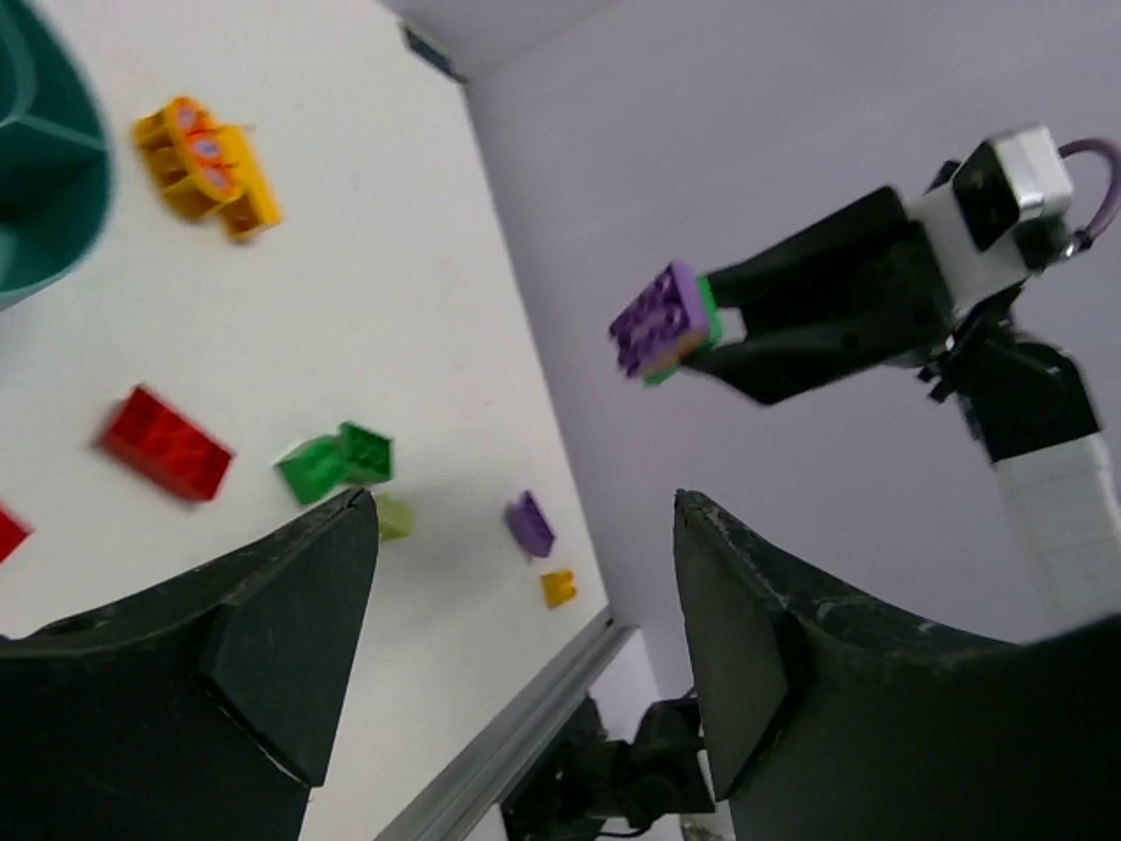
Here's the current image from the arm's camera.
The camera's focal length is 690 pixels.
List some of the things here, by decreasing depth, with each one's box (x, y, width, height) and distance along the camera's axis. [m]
1. small orange block: [541, 569, 37, 41]; 0.698 m
2. purple toy block: [504, 491, 51, 66]; 0.659 m
3. green toy block: [338, 422, 54, 63]; 0.476 m
4. green toy block: [277, 436, 70, 69]; 0.433 m
5. small orange block: [219, 126, 63, 116]; 0.429 m
6. small orange block: [133, 96, 112, 125]; 0.387 m
7. red toy block: [100, 385, 133, 116]; 0.336 m
8. green toy block: [643, 275, 80, 110]; 0.316 m
9. dark green bin: [0, 0, 110, 310]; 0.265 m

